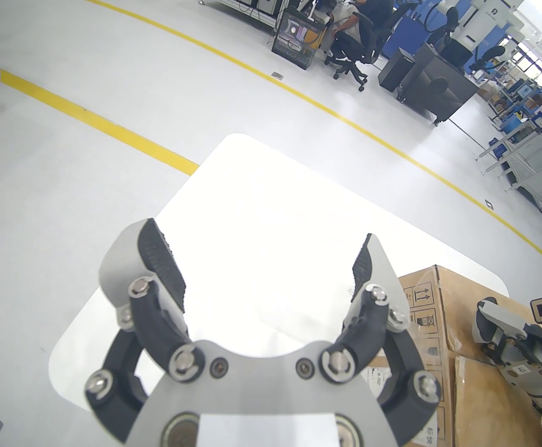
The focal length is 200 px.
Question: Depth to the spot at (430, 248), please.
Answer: roughly 21.9 in

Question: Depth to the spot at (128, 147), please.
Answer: roughly 43.2 in

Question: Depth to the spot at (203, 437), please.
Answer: roughly 1.8 in

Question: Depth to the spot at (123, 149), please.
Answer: roughly 42.5 in

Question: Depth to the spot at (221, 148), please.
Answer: roughly 19.4 in

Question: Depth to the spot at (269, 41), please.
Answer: roughly 93.3 in

